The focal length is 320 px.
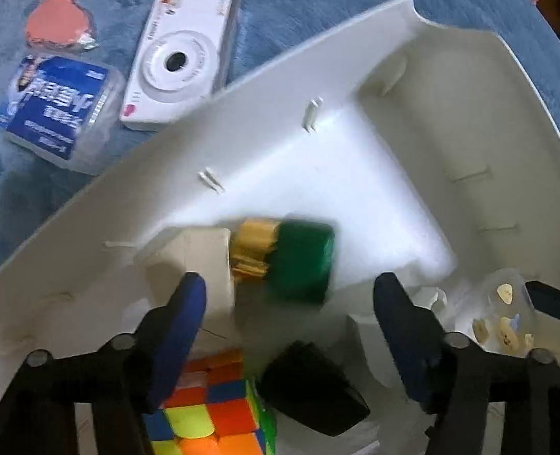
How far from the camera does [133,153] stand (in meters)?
0.078

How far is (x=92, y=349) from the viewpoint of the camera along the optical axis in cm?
16.2

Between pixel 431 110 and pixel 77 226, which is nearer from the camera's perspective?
pixel 77 226

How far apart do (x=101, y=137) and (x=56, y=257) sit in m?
0.076

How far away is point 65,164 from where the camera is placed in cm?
13.4

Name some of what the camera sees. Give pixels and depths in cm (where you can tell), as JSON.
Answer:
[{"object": "black block", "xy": [311, 388], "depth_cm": 14.6}, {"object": "colourful puzzle cube", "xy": [213, 418], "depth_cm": 11.2}, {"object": "blue-labelled clear pack", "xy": [55, 105]}, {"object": "white bin", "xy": [266, 94], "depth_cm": 9.8}, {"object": "pink heart", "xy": [57, 21], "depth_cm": 14.5}]

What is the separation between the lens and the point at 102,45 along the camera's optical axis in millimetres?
161

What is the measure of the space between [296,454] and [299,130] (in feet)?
0.663

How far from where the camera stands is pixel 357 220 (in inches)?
6.69

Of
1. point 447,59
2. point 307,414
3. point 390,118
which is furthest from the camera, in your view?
point 390,118

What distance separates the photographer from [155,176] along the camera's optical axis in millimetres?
103

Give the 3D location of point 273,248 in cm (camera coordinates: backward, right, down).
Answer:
(-13.8, -0.3, 0.9)

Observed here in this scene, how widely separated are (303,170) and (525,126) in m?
0.115

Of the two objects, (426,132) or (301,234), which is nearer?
(301,234)

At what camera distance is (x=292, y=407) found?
14.6 centimetres

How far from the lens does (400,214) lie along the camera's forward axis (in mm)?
171

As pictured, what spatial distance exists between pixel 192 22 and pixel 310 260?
145 millimetres

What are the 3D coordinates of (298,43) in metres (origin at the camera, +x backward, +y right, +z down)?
(-0.169, 0.011, -0.111)
